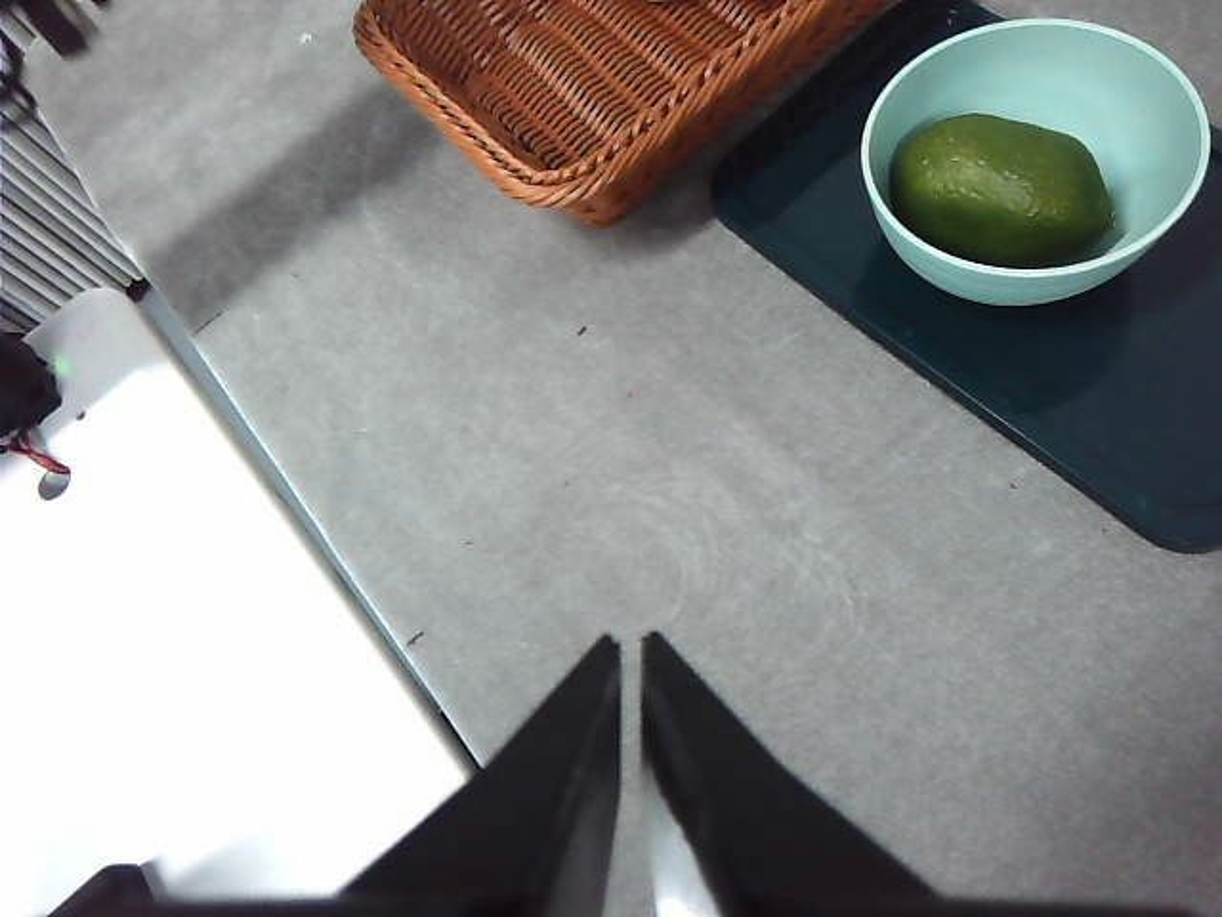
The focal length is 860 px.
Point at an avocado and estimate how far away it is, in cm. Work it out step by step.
Location: (997, 188)
Endpoints: (890, 168), (1113, 217)
Span in pixels = sqrt((1113 - 890)^2 + (217 - 168)^2) = 228 px
True span ≈ 8.5 cm
Distance = focal length * true span / span in pixels = 860 * 8.5 / 228 = 32.1 cm
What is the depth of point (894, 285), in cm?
37.2
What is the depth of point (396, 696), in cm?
35.5
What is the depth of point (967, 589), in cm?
32.1
